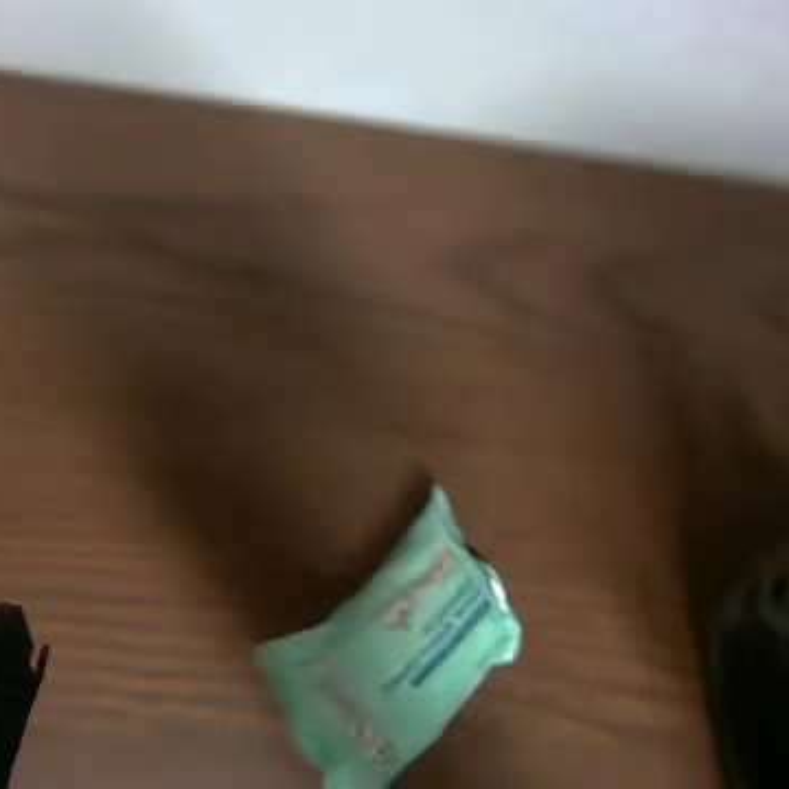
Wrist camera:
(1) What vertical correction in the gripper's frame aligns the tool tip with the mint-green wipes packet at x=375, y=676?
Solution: 0.158m down
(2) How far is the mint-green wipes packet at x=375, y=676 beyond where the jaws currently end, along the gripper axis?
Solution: 0.139m
